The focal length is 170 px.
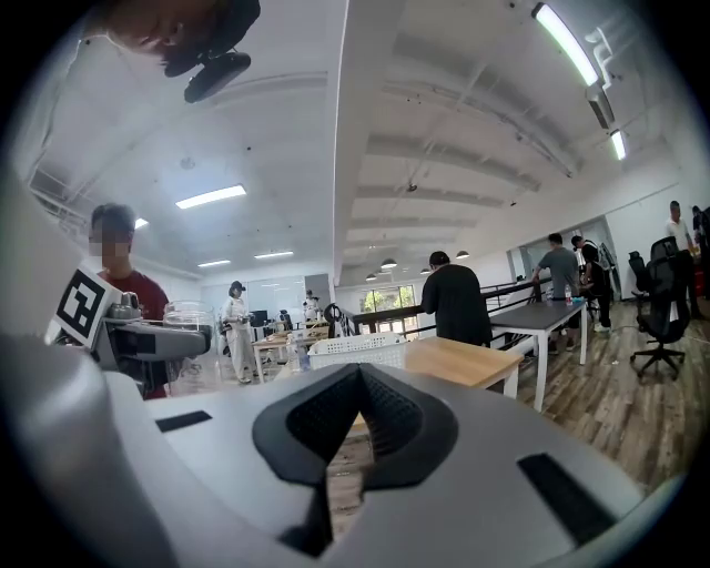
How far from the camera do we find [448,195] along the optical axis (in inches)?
162.26

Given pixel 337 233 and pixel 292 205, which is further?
pixel 292 205

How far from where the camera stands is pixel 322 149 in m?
2.32

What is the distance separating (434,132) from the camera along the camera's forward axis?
210.5 cm

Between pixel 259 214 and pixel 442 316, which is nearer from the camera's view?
pixel 442 316

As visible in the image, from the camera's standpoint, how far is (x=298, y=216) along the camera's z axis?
13.925 ft

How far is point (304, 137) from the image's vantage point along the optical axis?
6.616ft

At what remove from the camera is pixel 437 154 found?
8.354 ft

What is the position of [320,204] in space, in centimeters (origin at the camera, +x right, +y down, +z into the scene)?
(-101.0, -191.1, 388.1)

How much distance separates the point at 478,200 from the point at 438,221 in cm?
154.5

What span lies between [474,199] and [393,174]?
296.0 centimetres

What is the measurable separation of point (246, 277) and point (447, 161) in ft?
21.57

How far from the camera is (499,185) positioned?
356.5cm

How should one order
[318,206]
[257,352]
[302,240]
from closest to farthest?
[257,352] < [318,206] < [302,240]

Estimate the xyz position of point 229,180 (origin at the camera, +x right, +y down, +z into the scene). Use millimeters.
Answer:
(-2511, -1936, 2419)

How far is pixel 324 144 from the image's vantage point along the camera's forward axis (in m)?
2.24

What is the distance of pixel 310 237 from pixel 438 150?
4.54 metres

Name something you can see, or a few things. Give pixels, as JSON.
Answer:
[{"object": "white perforated basket", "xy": [356, 351]}]
